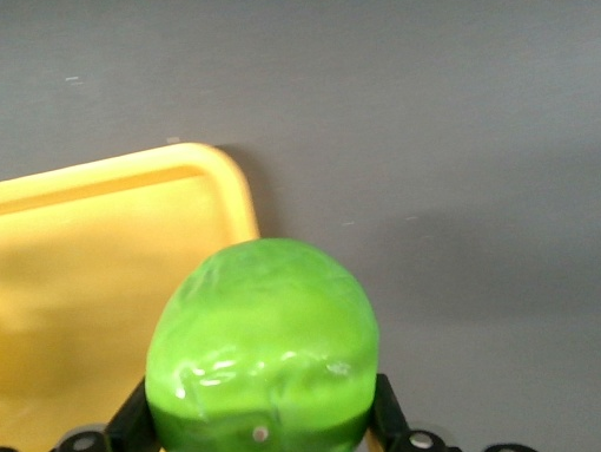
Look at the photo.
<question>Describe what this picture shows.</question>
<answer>A gripper holds a glossy, rounded green object beside a yellow tray on a plain grey surface.</answer>
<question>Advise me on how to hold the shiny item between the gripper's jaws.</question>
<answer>Grip it evenly from both sides so it doesn't slip.</answer>
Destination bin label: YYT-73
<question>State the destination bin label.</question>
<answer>YYT-73</answer>
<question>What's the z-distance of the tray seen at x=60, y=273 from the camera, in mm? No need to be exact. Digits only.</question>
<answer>344</answer>
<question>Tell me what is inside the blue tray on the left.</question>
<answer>The tray is yellow, not blue, and looks empty.</answer>
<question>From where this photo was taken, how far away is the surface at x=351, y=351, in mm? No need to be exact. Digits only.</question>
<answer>123</answer>
